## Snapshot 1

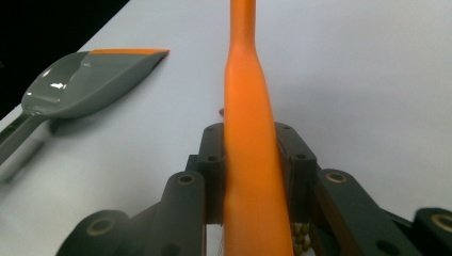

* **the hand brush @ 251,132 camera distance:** 3 inches.
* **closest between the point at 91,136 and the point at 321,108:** The point at 321,108.
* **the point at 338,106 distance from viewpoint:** 7 inches.
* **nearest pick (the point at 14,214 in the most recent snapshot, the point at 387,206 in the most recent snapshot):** The point at 387,206 in the most recent snapshot.
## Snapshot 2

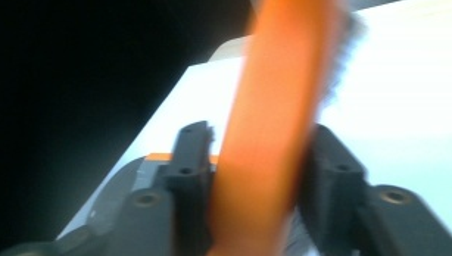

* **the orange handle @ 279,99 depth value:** 3 inches.
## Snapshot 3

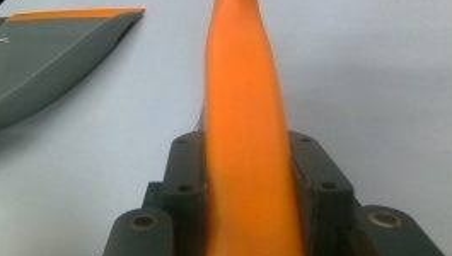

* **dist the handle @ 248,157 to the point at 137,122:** 5 inches.
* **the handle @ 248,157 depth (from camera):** 3 inches.
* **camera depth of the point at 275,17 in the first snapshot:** 10 inches.
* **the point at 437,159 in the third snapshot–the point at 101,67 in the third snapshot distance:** 8 inches.
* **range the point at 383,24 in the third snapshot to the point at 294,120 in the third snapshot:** 3 inches.
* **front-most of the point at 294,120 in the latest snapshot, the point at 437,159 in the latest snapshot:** The point at 437,159 in the latest snapshot.
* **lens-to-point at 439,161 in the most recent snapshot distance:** 5 inches.
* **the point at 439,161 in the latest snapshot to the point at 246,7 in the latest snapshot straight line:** 4 inches.
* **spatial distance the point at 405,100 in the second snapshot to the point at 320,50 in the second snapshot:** 9 inches.
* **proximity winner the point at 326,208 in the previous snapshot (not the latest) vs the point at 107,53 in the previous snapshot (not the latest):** The point at 326,208 in the previous snapshot (not the latest).
